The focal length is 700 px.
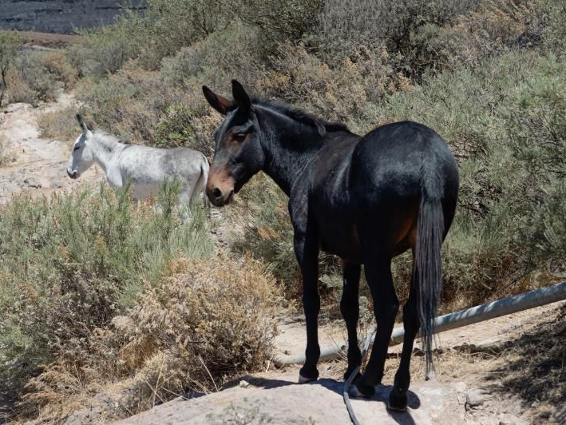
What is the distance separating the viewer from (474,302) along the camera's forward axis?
6.63m

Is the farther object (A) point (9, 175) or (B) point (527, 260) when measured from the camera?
(A) point (9, 175)

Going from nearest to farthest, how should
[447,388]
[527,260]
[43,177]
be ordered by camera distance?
[447,388] < [527,260] < [43,177]

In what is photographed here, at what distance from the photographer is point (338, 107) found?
33.8ft

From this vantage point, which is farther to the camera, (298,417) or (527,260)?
(527,260)

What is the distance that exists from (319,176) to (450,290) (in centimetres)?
269

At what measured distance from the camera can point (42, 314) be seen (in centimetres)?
677

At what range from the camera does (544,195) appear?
5.58 meters

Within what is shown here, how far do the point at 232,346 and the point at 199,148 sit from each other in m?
7.59

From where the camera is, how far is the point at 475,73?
9.26 meters

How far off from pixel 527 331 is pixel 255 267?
2.31 metres

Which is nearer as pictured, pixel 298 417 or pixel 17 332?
pixel 298 417

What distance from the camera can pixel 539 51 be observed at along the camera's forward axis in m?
9.53

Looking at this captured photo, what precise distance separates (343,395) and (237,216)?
497 centimetres

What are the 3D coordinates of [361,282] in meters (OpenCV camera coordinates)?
(0.81, 0.72, 7.22)

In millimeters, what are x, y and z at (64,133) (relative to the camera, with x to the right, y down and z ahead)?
(-5874, -2112, 18806)

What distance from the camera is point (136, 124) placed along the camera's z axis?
16.2 metres

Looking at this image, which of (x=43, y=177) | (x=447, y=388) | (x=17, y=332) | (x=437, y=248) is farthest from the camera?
(x=43, y=177)

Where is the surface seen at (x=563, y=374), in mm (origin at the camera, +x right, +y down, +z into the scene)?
(1756, 1013, 4350)

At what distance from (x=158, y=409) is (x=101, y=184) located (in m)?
3.53

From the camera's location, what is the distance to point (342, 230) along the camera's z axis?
4.44 metres

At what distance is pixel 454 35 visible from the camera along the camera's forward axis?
11.7 meters

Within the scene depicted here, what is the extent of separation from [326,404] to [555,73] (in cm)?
383
